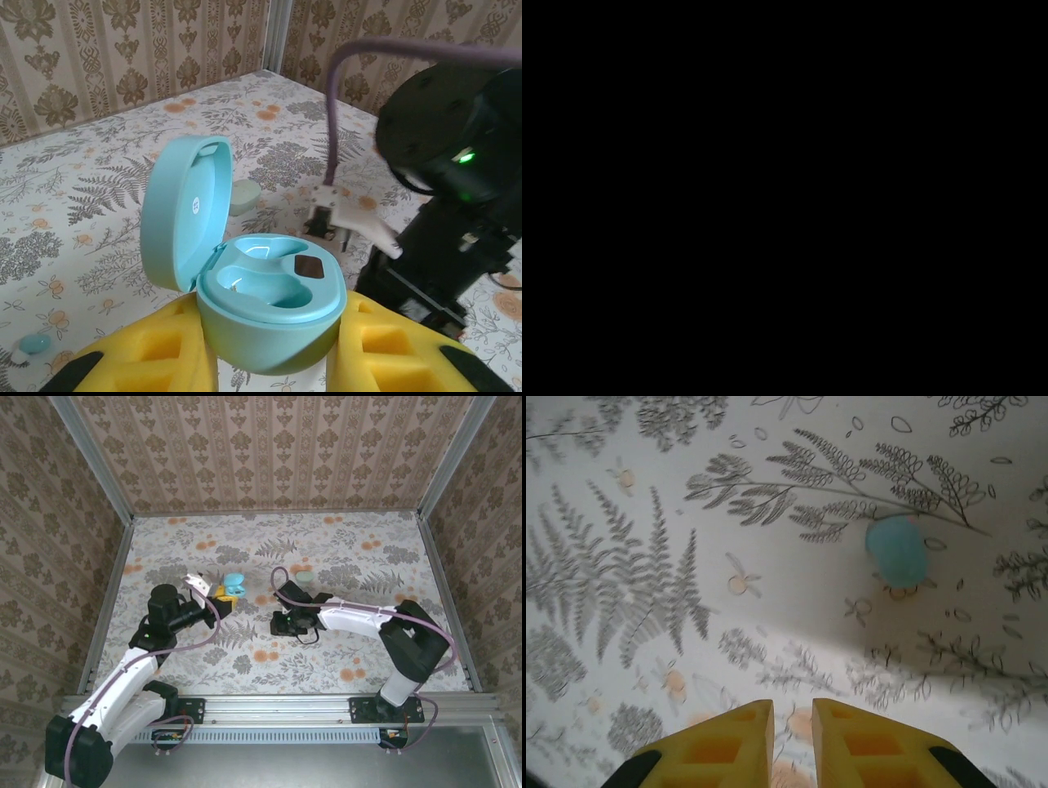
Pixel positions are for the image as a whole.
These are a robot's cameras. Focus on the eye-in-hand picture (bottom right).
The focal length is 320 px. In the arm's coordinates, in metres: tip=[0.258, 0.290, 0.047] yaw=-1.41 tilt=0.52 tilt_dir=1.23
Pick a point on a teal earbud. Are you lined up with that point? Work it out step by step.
Teal earbud: at (897, 551)
Spot straight below the gripper: (830, 669)
Gap right in the image: about 0.024 m
Gap up in the image: about 0.046 m
Image right, in the arm's axes = (cos(yaw), sin(yaw)) = (cos(-1.41), sin(-1.41)) = (0.160, -0.987)
Image up, in the arm's axes = (-sin(yaw), cos(yaw)) = (0.987, 0.160)
Move = gap right * image right + gap up * image up = 0.024 * (0.160, -0.987) + 0.046 * (0.987, 0.160) = (0.049, -0.016) m
Goal = tip + move = (0.258, 0.290) + (0.049, -0.016) = (0.307, 0.274) m
Length of the move = sqrt(0.049^2 + (-0.016)^2) = 0.052 m
Lined up (within 0.02 m)? 0.052 >= 0.02, so no
